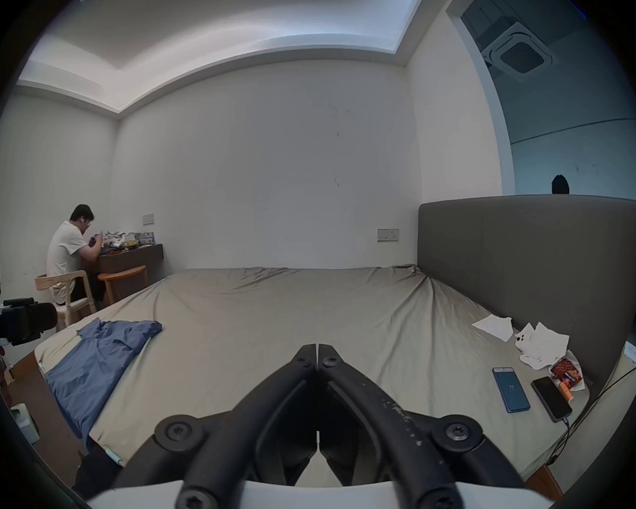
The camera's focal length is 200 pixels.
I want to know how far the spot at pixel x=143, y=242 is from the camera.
About 56.8 in.
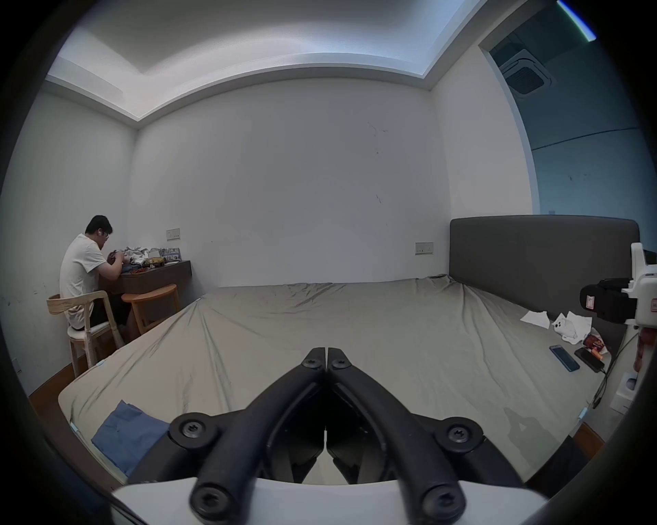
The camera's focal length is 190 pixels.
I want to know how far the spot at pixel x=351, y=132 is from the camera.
About 52.6 in.
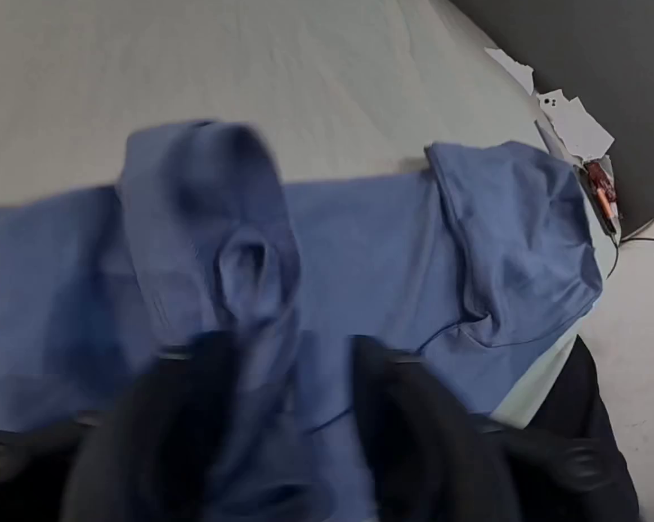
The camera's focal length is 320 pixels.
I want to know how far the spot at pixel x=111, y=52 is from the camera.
About 6.4 in.
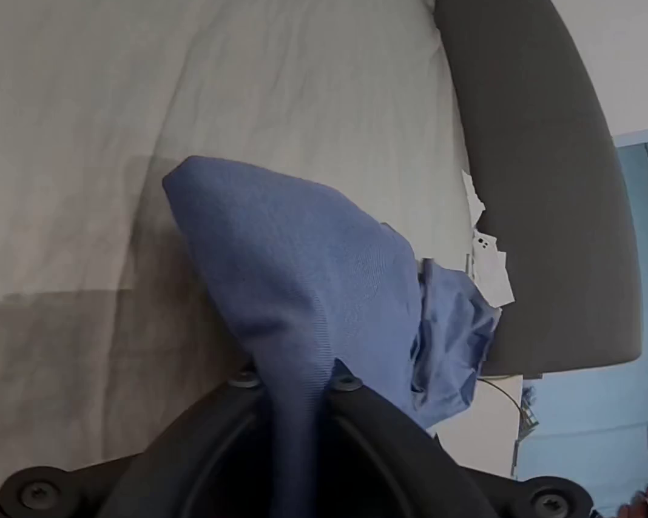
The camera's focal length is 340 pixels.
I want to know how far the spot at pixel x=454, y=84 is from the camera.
About 42.8 in.
